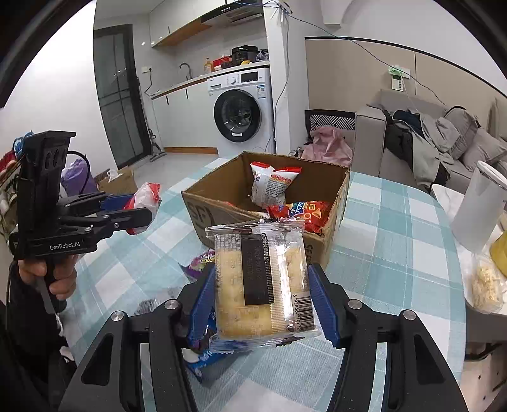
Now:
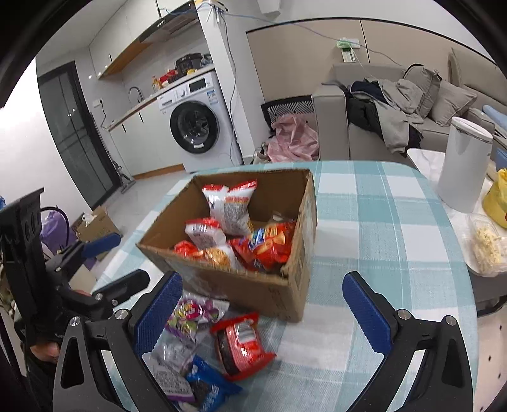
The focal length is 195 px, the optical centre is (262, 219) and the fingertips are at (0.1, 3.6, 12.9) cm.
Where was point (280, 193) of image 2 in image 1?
[318, 182]
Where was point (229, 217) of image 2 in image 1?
[270, 192]
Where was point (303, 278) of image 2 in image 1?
[328, 252]
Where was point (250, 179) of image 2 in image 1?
[295, 165]
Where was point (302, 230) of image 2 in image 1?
[337, 209]
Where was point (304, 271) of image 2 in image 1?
[329, 248]
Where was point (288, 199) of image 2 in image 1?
[323, 188]
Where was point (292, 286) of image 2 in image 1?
[325, 245]
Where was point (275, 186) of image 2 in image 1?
[316, 175]
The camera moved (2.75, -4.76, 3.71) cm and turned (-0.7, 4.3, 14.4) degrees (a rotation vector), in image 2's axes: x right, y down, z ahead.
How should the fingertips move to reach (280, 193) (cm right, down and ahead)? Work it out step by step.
Same point in image 1: (318, 182)
Lens distortion: small
Without the rotation = (318, 182) rotated by (0.7, -4.3, -14.4) degrees = (292, 169)
Disparity in y = 169 - 193 = -24 px
Pixels from centre = 169 - 219 = -50 px
Depth = (focal length * move down - pixels from centre * move ahead) / disparity = (195 * (-4.76) - (-50) * 3.71) / (-24) = (-928.2 - (-185.5)) / (-24) = -742.7 / (-24) = 30.9 cm
Right of the camera = (x - centre x) * depth / focal length = (280 - 262) * 30.9 / 195 = 2.9 cm
Down from the camera = (y - centre y) * depth / focal length = (193 - 219) * 30.9 / 195 = -4.1 cm
Offset = (right, down, depth) - fingertips = (2.9, -4.1, 30.9) - (0.1, 3.6, 12.9) = (2.8, -7.7, 18.0) cm
If I closed now, would that point be between the fingertips? no
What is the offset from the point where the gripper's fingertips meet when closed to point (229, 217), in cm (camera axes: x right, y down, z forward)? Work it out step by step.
Same point in image 1: (270, 192)
Lens distortion: small
Without the rotation = (270, 192) rotated by (0.7, -4.3, -14.4) degrees = (248, 190)
Disparity in y = 190 - 217 = -27 px
Pixels from centre = 190 - 219 = -29 px
Depth = (focal length * move down - pixels from centre * move ahead) / disparity = (195 * (-4.76) - (-29) * 3.71) / (-27) = (-928.2 - (-107.59)) / (-27) = -820.61 / (-27) = 30.4 cm
Right of the camera = (x - centre x) * depth / focal length = (229 - 262) * 30.4 / 195 = -5.1 cm
Down from the camera = (y - centre y) * depth / focal length = (217 - 219) * 30.4 / 195 = -0.3 cm
Offset = (right, down, depth) - fingertips = (-5.1, -0.3, 30.4) - (0.1, 3.6, 12.9) = (-5.2, -3.9, 17.5) cm
If I closed now, would that point be between the fingertips? no
